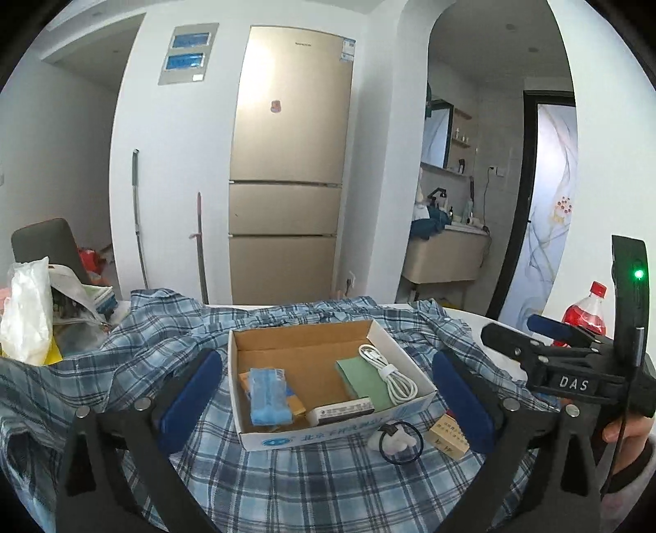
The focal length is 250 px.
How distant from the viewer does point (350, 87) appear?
946 mm

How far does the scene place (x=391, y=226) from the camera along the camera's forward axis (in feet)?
4.57

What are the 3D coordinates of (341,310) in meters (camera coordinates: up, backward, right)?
(-0.067, -0.501, 0.026)

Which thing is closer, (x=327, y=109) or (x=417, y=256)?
(x=327, y=109)

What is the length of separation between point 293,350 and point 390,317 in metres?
0.21

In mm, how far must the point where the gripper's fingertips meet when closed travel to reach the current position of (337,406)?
145

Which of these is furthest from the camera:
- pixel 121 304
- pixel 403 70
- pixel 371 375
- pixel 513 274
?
pixel 513 274

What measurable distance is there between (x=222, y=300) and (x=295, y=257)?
32.25 inches

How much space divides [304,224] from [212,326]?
32.80 inches

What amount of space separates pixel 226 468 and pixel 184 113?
5.672 ft

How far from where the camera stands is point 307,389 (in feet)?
1.02

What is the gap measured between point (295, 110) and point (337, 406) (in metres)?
1.12

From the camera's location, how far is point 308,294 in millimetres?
1314

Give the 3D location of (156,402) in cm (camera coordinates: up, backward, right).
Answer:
(-4.1, -6.0, -5.6)

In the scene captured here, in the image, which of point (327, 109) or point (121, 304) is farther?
point (327, 109)

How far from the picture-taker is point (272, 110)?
90.4 centimetres

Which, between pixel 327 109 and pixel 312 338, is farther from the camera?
pixel 327 109

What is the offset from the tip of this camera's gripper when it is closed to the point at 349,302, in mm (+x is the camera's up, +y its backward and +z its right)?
(-25, -440, 49)

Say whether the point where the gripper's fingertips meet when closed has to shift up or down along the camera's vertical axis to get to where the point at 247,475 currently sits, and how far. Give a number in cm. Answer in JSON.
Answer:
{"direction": "down", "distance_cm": 16.3}

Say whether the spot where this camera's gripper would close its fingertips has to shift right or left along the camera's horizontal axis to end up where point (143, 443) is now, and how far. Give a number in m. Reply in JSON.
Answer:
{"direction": "left", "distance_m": 0.049}

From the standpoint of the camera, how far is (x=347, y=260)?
173.7cm

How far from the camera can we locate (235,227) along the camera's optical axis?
1072mm

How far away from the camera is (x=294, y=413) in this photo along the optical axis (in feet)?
0.82

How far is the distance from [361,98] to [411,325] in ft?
5.30

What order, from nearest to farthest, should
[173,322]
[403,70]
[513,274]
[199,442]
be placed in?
1. [199,442]
2. [173,322]
3. [403,70]
4. [513,274]

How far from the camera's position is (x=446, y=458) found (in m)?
0.21

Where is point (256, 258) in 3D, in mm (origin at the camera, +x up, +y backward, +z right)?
(83, -1154, -337)
